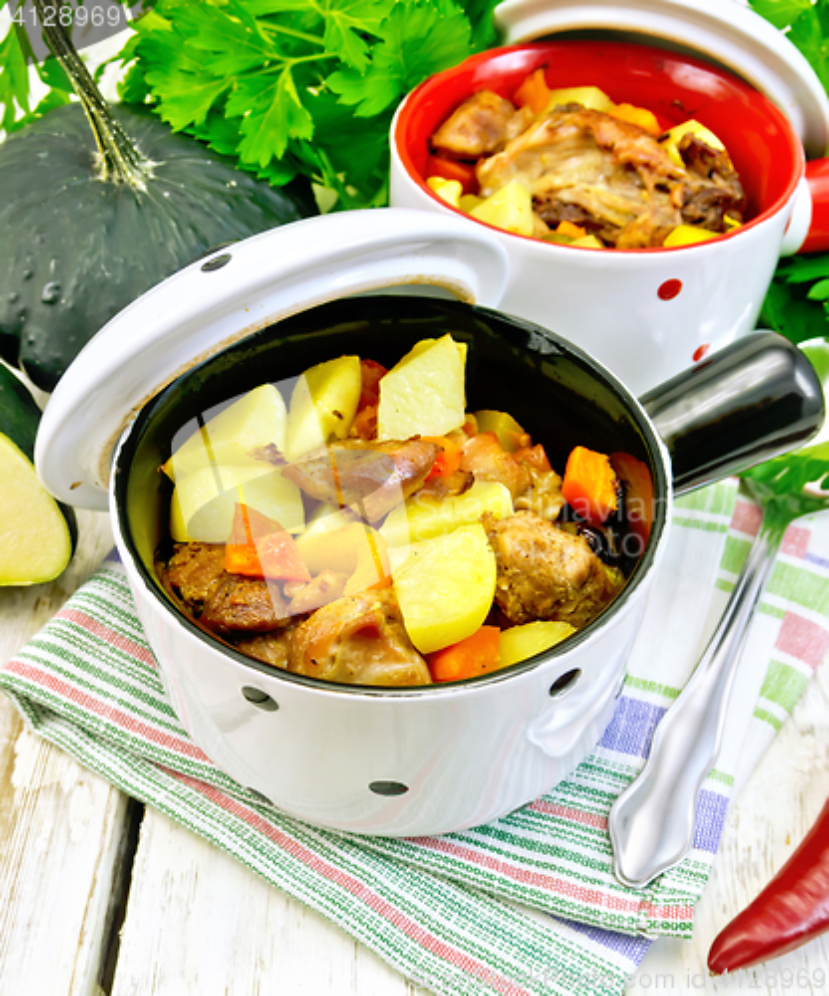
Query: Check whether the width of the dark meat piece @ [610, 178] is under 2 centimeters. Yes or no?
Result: No
